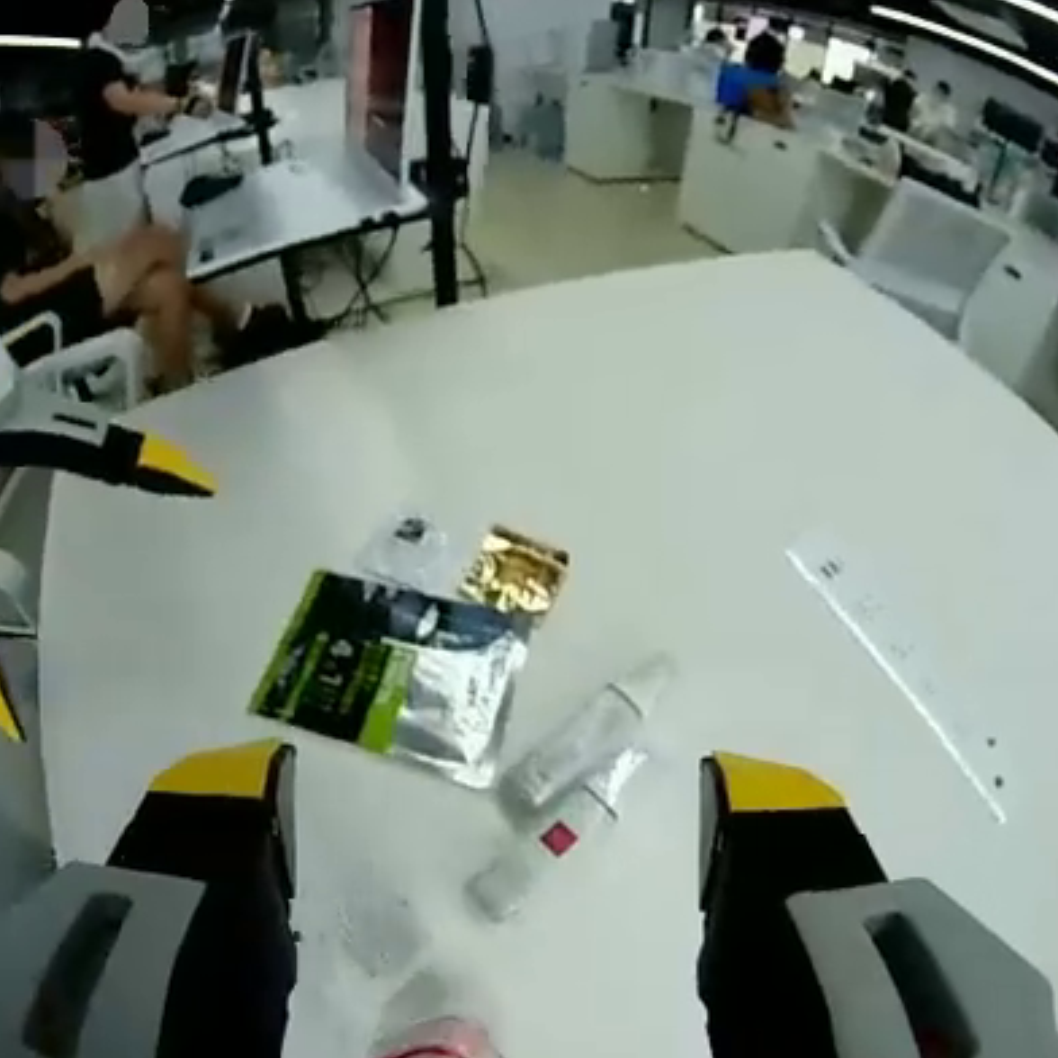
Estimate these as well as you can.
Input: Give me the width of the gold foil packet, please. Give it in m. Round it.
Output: About 0.06 metres.
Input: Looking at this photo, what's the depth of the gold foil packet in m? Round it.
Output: About 0.39 metres.
